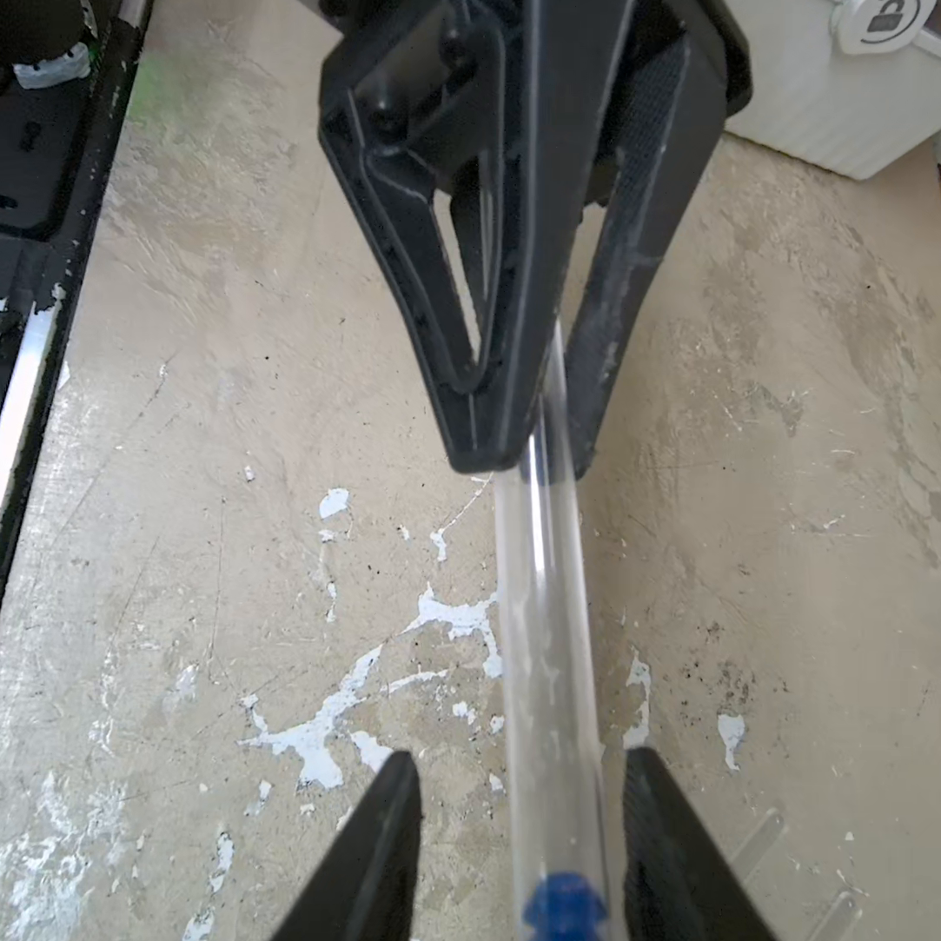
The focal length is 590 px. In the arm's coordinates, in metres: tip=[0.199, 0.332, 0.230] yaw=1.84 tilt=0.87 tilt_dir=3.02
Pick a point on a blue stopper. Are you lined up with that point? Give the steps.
Blue stopper: pixel (559, 917)
Going straight down, the gripper lands at: (524, 783)
Error right in the picture ≈ 0.000 m
Error up in the picture ≈ -0.014 m
Picture right, in the arm's axes = (cos(yaw), sin(yaw)) = (cos(1.84), sin(1.84)) = (-0.266, 0.964)
Picture up, in the arm's axes = (-sin(yaw), cos(yaw)) = (-0.964, -0.266)
Move = error right × picture right + error up × picture up = 0.000 × (-0.266, 0.964) + (-0.014) × (-0.964, -0.266) = (0.013, 0.004) m
Target = tip + move = (0.199, 0.332) + (0.013, 0.004) = (0.212, 0.336) m
Length of the move = √(0.013² + 0.004²) = 0.014 m
Lined up (within 0.02 m)? 0.014 < 0.02, so yes
